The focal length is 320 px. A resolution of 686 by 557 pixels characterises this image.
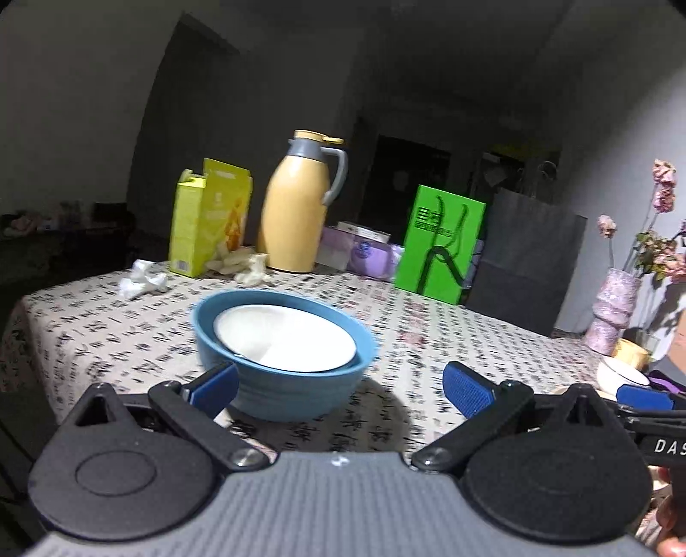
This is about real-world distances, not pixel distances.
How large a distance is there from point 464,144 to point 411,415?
454.5 centimetres

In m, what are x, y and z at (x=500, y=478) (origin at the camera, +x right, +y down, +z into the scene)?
(0.030, 0.037, 0.048)

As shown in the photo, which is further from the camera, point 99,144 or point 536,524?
point 99,144

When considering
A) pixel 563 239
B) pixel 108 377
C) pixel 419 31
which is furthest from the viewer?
pixel 419 31

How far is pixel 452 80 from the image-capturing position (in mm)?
3009

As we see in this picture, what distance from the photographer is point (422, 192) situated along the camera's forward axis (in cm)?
76.9

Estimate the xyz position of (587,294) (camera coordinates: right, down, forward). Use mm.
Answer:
(1322, 49, 1356)

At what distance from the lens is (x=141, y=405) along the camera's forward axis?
84 mm

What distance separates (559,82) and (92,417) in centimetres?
334.8

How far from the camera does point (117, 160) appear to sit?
2.033 metres

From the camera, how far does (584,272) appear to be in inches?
56.35

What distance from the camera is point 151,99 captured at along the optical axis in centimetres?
214.8

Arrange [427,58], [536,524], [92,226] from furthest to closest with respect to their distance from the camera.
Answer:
[427,58], [92,226], [536,524]

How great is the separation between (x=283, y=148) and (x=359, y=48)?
1.318 meters

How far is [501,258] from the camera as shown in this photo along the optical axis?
0.738m

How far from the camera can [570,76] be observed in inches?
68.17

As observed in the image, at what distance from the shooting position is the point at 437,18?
1.956 meters

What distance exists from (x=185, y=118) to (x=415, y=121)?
3.094 m

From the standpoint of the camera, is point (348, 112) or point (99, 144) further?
point (348, 112)

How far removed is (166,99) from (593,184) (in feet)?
11.475

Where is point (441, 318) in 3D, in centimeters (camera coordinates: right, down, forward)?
(20.8, 6.8, 64.4)

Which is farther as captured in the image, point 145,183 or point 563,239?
point 145,183

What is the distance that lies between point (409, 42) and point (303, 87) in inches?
47.25
